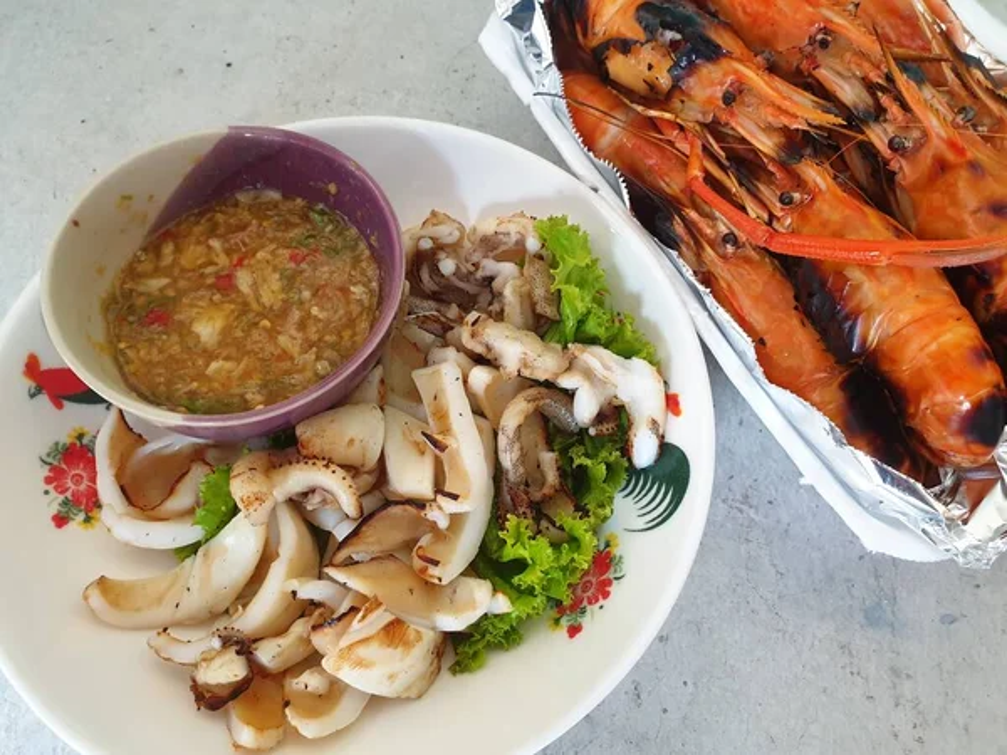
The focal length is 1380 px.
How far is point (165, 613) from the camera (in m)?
0.40
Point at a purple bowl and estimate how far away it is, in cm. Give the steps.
Position in the image: (187, 197)
Opposite edges: (42, 307), (388, 203)
Apparent span = √((388 − 42)² + (307 − 203)²) = 361 px
Real span ≈ 10.7 cm
Distance = focal length × real span ÷ apparent span = 1380 × 10.7 ÷ 361 = 40.9 cm
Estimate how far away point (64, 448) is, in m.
0.42
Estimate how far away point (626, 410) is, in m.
0.41
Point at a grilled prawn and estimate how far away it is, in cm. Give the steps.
Position in the image: (739, 277)
Opposite edges: (568, 76), (907, 472)
Apparent span = √((907 − 568)² + (472 − 76)²) = 521 px
Real span ≈ 17.4 cm
Distance = focal length × real span ÷ apparent span = 1380 × 17.4 ÷ 521 = 46.1 cm
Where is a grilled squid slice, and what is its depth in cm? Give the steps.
Position in the image: (469, 463)
Opposite edges: (452, 363), (455, 576)
Apparent span = √((455 − 452)² + (576 − 363)²) = 213 px
Real span ≈ 6.1 cm
Distance = focal length × real span ÷ apparent span = 1380 × 6.1 ÷ 213 = 39.5 cm
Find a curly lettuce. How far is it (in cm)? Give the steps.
Position in the image: (579, 465)
Opposite edges: (519, 643), (586, 234)
Apparent span = √((586 − 519)² + (643 − 234)²) = 414 px
Real span ≈ 12.3 cm
Distance = focal length × real span ÷ apparent span = 1380 × 12.3 ÷ 414 = 41.0 cm
